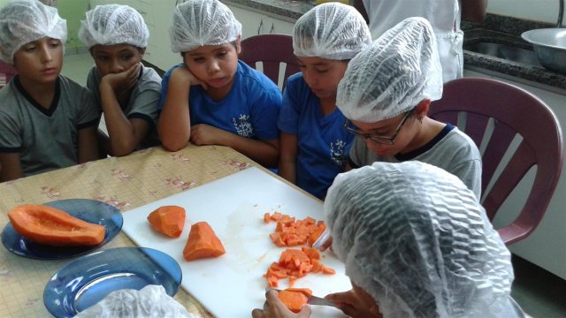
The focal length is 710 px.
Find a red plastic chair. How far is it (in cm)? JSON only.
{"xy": [500, 132], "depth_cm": 170.8}
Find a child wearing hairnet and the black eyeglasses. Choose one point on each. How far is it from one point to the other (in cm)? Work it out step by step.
Child wearing hairnet: pixel (403, 106), depth: about 142.0 cm
Black eyeglasses: pixel (377, 137), depth: about 147.1 cm
Gap in the image plane: about 7.7 cm
Depth gap = 147.1 - 142.0 = 5.1 cm
Straight-line distance = sqrt(gap in the image plane^2 + depth gap^2) = sqrt(7.7^2 + 5.1^2) = 9.2 cm
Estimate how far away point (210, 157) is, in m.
1.783
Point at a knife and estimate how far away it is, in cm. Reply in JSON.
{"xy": [314, 299], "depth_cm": 126.8}
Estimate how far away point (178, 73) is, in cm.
186.6
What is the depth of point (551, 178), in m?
1.531
